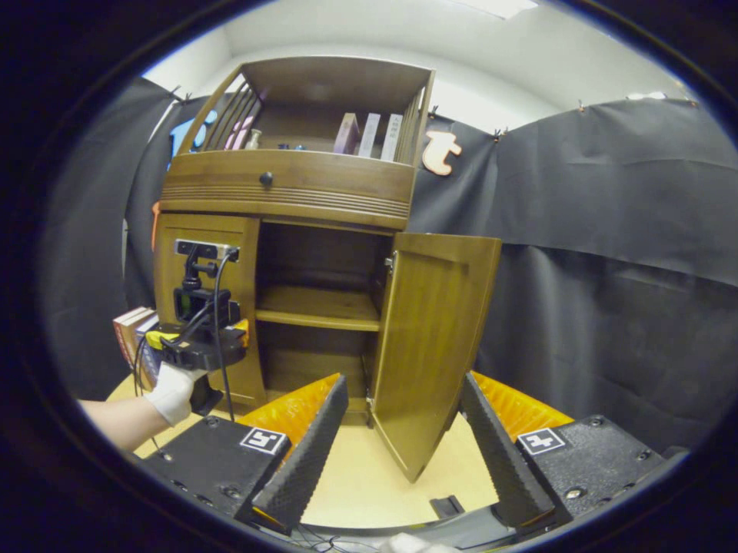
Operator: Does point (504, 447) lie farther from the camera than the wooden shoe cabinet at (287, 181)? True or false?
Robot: False
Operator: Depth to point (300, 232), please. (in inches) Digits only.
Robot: 32.5
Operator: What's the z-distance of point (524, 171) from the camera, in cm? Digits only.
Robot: 86.2
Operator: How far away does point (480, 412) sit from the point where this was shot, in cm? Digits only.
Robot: 9.7
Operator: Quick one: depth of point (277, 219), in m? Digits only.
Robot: 0.443
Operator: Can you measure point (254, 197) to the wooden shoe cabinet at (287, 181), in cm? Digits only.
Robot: 7.4
